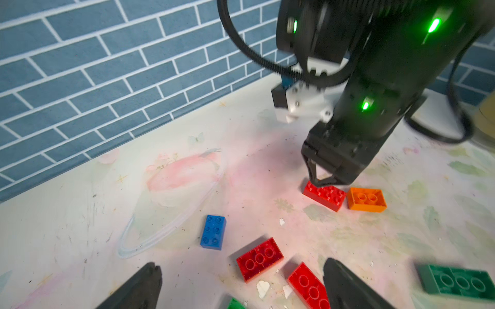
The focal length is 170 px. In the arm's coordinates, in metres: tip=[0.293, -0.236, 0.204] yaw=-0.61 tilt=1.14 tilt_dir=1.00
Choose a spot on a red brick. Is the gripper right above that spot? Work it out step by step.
Red brick: pixel (324, 194)
Where the gripper would land: (253, 294)
Gap right in the image ≈ 0.128 m
Gap up in the image ≈ 0.130 m
Image right, in the arm's axes = (cos(yaw), sin(yaw)) = (cos(-0.61), sin(-0.61)) = (0.820, -0.573)
Image up, in the arm's axes = (-sin(yaw), cos(yaw)) = (0.573, 0.820)
Move = gap right · image right + gap up · image up = 0.128 · (0.820, -0.573) + 0.130 · (0.573, 0.820) = (0.179, 0.033) m
New position = tip + move = (0.293, -0.236) + (0.179, 0.033) = (0.472, -0.203) m
Distance to move = √(0.179² + 0.033²) = 0.182 m
Lined up (within 0.02 m)? 0.182 ≥ 0.02, so no
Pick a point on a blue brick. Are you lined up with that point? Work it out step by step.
Blue brick: pixel (213, 231)
Where the gripper would land: (253, 294)
Gap right in the image ≈ -0.061 m
Gap up in the image ≈ 0.077 m
Image right, in the arm's axes = (cos(yaw), sin(yaw)) = (cos(-0.61), sin(-0.61)) = (0.820, -0.573)
Image up, in the arm's axes = (-sin(yaw), cos(yaw)) = (0.573, 0.820)
Move = gap right · image right + gap up · image up = -0.061 · (0.820, -0.573) + 0.077 · (0.573, 0.820) = (-0.006, 0.098) m
New position = tip + move = (0.293, -0.236) + (-0.006, 0.098) = (0.287, -0.138) m
Distance to move = √((-0.006)² + 0.098²) = 0.098 m
Lined up (within 0.02 m)? 0.098 ≥ 0.02, so no
